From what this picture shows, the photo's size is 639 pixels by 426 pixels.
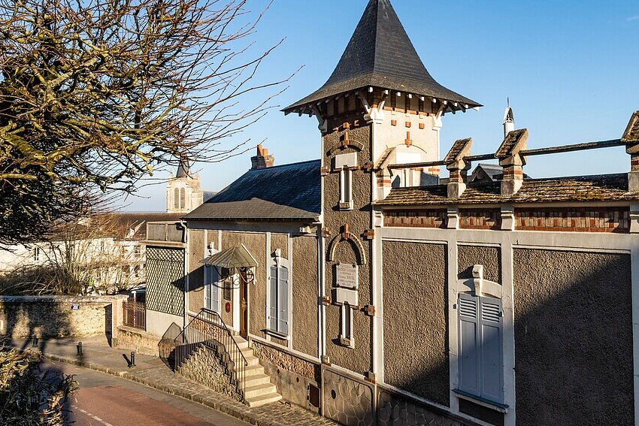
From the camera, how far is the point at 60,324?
22175 millimetres

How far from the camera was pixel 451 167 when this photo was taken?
9.13 metres

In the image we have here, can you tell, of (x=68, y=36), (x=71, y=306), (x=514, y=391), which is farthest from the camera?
(x=71, y=306)

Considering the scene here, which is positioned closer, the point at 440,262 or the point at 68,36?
the point at 68,36

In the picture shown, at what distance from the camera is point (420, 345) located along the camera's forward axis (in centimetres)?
1000

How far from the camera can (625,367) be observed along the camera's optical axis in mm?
6933

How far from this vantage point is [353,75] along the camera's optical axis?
38.3ft

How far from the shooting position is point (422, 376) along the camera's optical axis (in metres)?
9.96

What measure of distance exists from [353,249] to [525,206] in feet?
14.1

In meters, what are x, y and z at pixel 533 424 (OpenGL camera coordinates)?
(3.13, -3.10, -8.00)

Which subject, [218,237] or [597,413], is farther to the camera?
[218,237]

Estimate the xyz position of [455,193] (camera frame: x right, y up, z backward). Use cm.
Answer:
(231, 33, -915)

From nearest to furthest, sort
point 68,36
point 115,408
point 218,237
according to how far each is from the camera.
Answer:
point 68,36
point 115,408
point 218,237

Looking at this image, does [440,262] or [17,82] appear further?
[440,262]

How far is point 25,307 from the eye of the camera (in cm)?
2220

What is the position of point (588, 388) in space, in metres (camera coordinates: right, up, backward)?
(3.63, -2.36, -7.33)

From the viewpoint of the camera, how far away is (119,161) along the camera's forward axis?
7445mm

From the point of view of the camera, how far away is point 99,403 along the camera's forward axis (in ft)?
47.1

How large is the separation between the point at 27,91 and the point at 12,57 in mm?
444

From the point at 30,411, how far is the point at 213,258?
8.95 metres

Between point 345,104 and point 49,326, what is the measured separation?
16829mm

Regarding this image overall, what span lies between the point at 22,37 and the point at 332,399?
9.37 m

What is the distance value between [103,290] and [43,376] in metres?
19.1
